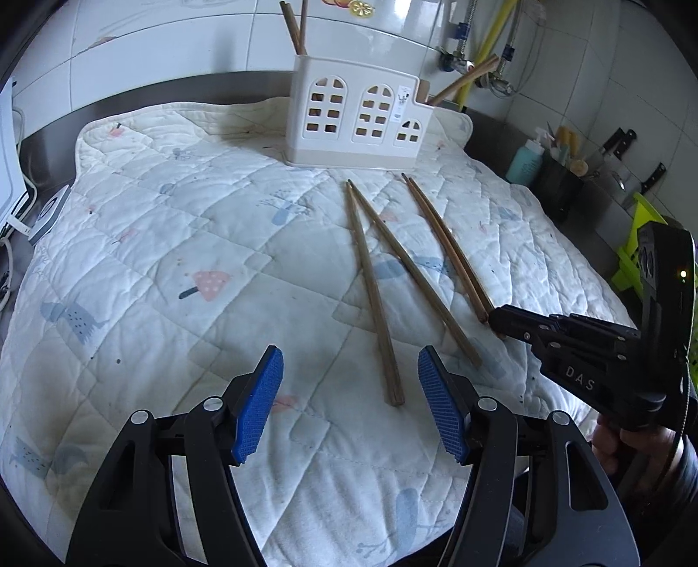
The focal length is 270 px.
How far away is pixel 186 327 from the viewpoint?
5.47 inches

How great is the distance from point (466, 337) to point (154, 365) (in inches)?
8.02

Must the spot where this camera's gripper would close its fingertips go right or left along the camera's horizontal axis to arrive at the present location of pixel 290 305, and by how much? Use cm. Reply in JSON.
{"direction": "left", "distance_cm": 3.9}

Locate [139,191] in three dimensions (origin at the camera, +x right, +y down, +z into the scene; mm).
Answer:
(-241, -103, 222)

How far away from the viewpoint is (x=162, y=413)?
0.331 feet

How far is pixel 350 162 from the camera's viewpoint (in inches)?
12.87

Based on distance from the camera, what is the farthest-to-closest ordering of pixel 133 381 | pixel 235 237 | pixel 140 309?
pixel 235 237 → pixel 140 309 → pixel 133 381

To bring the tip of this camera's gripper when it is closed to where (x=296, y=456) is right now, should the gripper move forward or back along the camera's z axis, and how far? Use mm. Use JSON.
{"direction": "back", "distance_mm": 24}

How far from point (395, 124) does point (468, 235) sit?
0.17 metres

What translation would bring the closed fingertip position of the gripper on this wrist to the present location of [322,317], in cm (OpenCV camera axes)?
(-1.8, -1.3, 3.7)

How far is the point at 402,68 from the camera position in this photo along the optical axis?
0.39 m

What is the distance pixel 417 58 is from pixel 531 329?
525 mm

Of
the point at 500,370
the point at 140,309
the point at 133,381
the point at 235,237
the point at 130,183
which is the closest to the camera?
the point at 133,381

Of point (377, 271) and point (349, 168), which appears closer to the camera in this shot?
point (377, 271)

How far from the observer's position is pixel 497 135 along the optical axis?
0.57m

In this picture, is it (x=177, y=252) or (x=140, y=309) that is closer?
(x=140, y=309)

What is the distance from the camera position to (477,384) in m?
0.15

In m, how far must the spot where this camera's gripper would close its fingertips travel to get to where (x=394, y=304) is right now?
0.07

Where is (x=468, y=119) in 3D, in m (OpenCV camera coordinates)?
(0.266, -0.370, 0.489)

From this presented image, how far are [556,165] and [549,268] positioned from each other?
33.0 centimetres

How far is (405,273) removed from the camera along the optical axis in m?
0.21

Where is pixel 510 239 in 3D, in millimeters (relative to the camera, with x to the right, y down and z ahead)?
(202, -54, 295)

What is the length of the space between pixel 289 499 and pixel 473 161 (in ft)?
2.10

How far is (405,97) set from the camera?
276 millimetres

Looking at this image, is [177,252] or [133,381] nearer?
[133,381]

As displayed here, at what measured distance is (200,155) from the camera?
29.6 cm

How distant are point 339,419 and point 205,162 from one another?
330 mm
